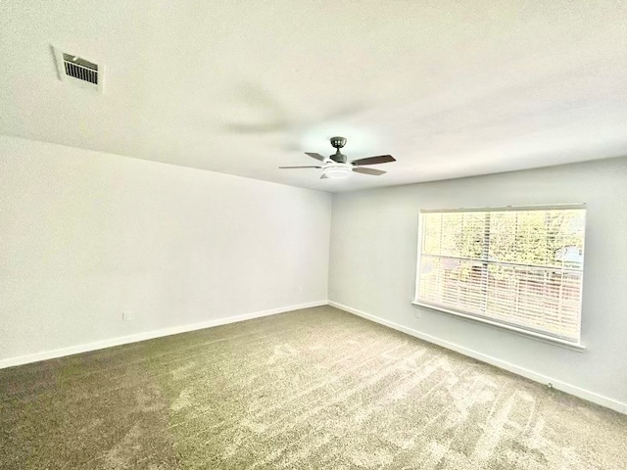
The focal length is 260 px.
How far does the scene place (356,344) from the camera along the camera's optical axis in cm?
372

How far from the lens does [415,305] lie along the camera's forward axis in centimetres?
411

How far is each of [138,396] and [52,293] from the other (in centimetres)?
176

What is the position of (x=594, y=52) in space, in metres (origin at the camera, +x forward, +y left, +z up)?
(1.17, -1.28, 0.84)

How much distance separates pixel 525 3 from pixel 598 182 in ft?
9.05

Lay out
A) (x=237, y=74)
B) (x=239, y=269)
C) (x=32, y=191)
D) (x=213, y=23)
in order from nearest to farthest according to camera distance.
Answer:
(x=213, y=23), (x=237, y=74), (x=32, y=191), (x=239, y=269)

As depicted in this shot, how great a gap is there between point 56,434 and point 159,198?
8.78ft

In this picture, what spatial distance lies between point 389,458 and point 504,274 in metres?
2.63

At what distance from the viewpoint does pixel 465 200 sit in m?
3.64

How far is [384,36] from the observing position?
1.14m

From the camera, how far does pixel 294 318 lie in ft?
15.3

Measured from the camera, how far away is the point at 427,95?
1.60 metres

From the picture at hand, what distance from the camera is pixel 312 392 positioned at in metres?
2.55

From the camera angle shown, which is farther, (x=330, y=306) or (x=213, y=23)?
(x=330, y=306)

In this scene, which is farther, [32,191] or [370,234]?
[370,234]

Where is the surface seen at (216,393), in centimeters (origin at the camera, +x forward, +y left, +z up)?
(247, 94, -153)

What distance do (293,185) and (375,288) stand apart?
249cm

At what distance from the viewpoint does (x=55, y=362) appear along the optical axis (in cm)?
288

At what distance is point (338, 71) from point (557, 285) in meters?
3.32

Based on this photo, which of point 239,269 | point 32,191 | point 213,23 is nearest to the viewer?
point 213,23

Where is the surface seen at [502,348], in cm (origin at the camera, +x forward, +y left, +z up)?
(323, -238, -143)

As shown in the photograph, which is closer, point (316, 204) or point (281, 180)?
point (281, 180)

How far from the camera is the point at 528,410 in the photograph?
7.91 feet
